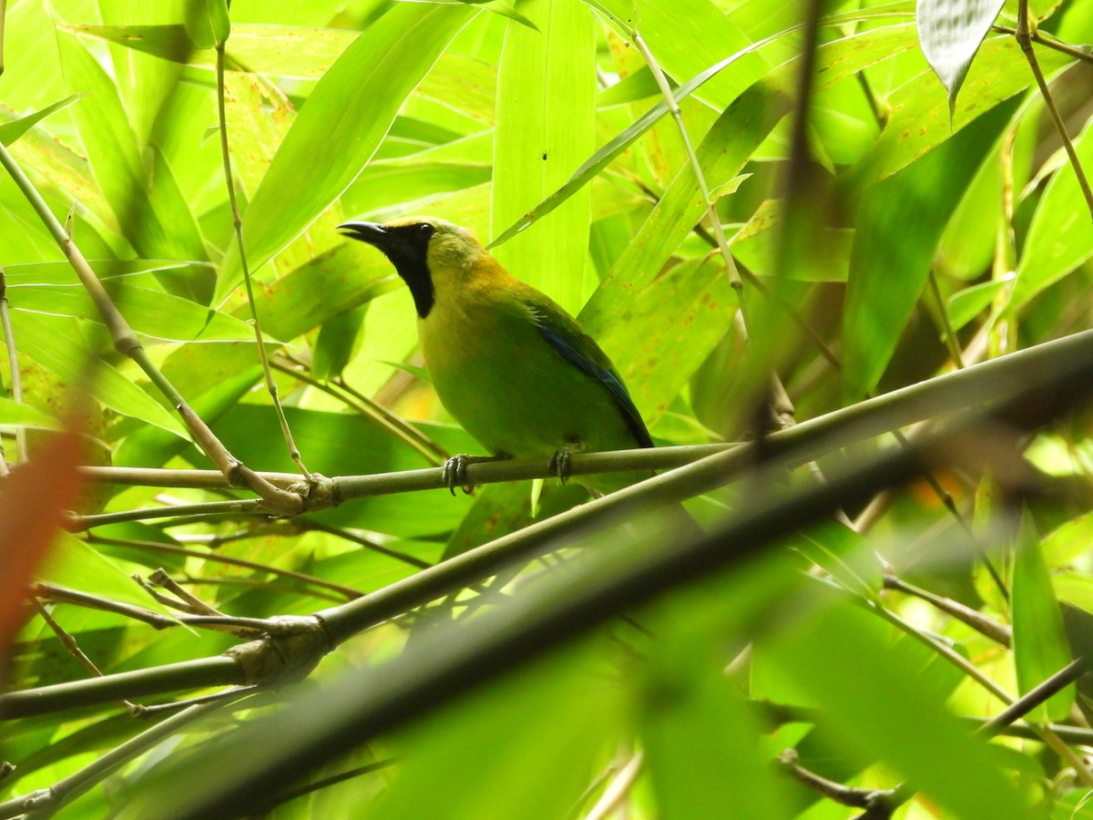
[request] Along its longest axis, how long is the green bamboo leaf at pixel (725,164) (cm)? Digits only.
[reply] 13.8
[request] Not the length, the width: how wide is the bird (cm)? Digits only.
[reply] 6.4
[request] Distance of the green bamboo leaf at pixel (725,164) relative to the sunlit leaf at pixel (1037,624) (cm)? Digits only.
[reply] 17.8
